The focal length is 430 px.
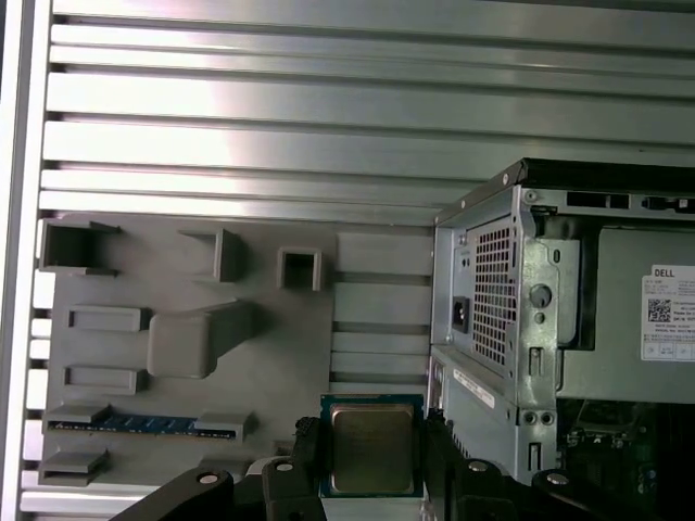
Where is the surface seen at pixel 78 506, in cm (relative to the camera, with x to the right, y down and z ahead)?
(-21.1, 19.0, 33.6)

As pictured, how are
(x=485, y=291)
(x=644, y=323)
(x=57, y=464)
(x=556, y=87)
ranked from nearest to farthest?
(x=644, y=323)
(x=485, y=291)
(x=57, y=464)
(x=556, y=87)

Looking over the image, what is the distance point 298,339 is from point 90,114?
0.819ft

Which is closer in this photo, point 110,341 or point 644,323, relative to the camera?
point 644,323

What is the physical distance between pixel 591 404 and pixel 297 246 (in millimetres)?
257

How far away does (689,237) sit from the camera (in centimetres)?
19.0

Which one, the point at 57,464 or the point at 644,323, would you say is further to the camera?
the point at 57,464

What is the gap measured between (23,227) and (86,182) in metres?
0.062

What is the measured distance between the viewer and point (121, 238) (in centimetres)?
33.8

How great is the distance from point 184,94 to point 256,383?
24.0 centimetres

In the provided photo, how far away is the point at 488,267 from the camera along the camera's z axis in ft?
0.855

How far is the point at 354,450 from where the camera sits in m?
0.151

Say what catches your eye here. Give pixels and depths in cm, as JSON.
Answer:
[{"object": "thin memory stick", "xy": [142, 423], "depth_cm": 31.9}]

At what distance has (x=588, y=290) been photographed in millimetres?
178

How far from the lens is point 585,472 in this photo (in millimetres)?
326

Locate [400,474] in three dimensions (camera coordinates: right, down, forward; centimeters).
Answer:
(1.9, 7.4, 15.1)

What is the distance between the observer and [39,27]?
0.348m

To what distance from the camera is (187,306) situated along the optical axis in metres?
0.336
